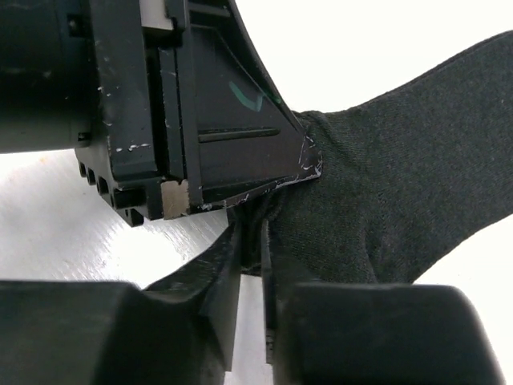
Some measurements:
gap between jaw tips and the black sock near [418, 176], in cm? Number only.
9.1
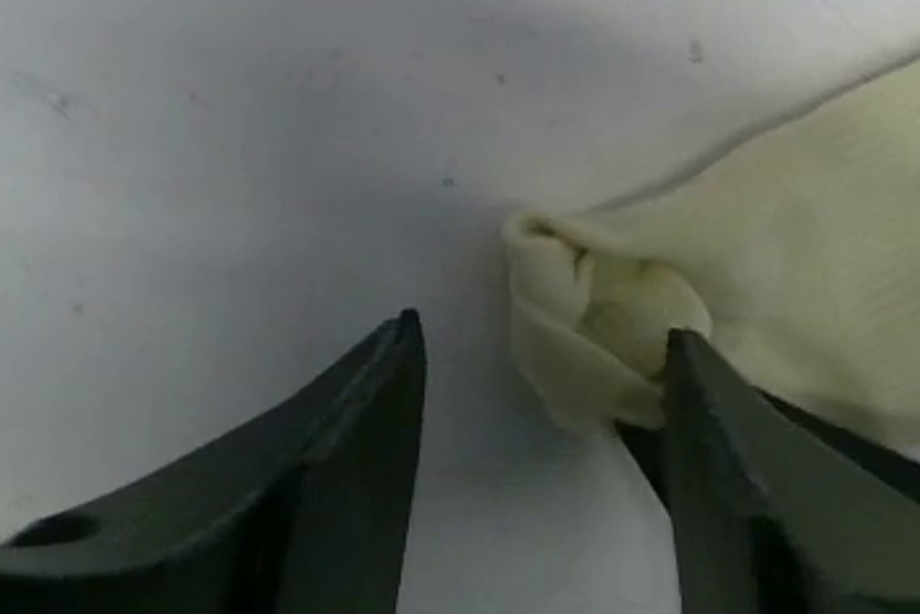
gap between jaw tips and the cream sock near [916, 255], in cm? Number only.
8.8
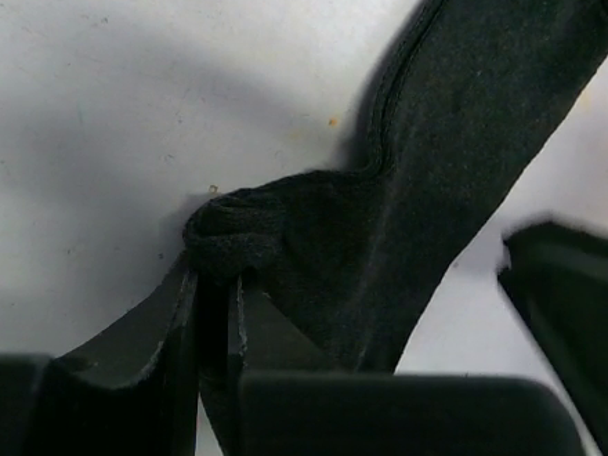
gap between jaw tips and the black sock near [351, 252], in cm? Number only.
4.9
